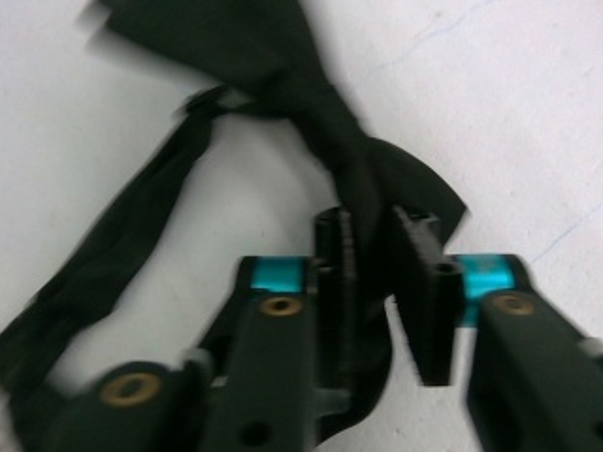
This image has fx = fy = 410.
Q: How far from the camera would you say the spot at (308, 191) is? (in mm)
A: 116 millimeters
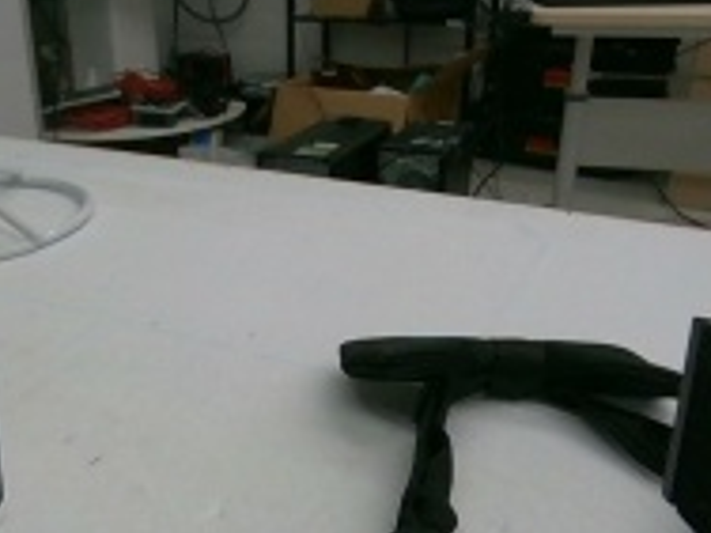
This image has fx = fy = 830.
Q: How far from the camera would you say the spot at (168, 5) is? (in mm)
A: 3457 millimeters
